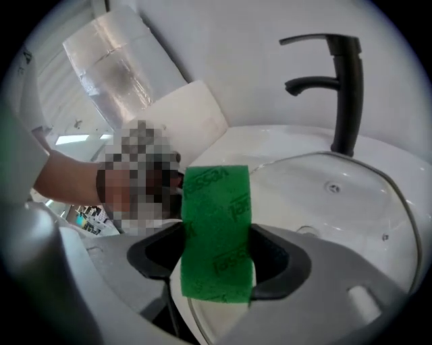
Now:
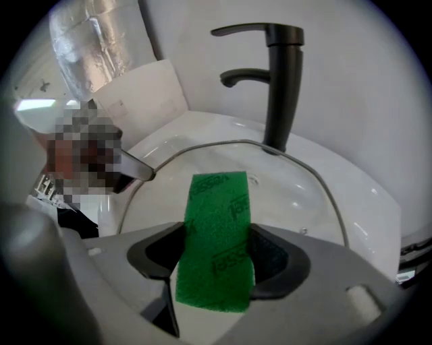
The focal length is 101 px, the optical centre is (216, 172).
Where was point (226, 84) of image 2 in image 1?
[292, 93]
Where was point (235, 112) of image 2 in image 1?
[286, 120]
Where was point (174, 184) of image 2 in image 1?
hidden
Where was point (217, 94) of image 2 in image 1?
[262, 105]
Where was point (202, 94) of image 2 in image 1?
[244, 108]
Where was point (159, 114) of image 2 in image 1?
[203, 135]
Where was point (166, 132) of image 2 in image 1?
[217, 150]
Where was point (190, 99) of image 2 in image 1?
[230, 115]
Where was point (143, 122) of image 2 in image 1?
[189, 144]
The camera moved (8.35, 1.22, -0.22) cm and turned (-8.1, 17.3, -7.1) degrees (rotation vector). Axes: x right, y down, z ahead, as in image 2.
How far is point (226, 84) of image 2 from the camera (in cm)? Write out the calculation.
Match in image 1: (292, 93)
Lens distortion: too large to triangulate
Estimated depth: about 13.4 cm
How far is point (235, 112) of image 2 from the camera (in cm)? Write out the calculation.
Match in image 1: (286, 120)
Lens distortion: too large to triangulate
Estimated depth: about 26.8 cm
